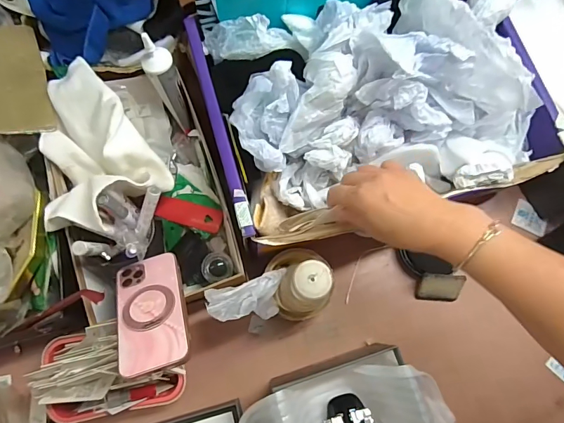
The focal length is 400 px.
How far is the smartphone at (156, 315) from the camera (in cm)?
44.2
